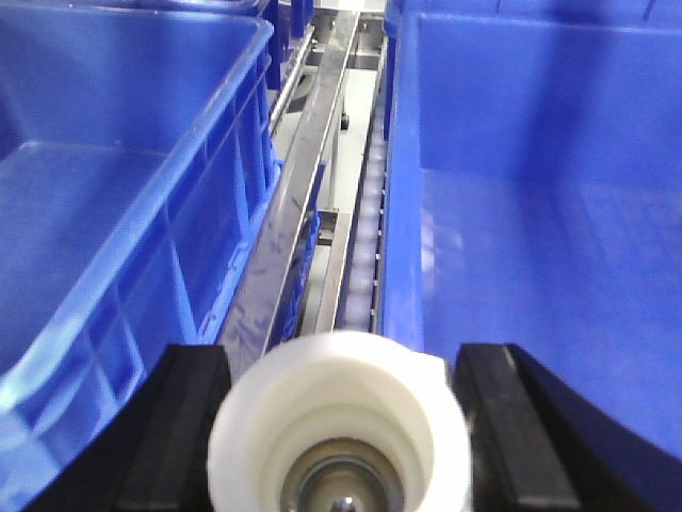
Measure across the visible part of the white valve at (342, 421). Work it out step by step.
Physical size ≈ 4.4 cm
Opposite edges: (215, 421), (465, 421)
Size in the image = 465 − 215 = 250 px
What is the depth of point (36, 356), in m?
0.202
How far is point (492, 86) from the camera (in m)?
0.493
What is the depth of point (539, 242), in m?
0.493
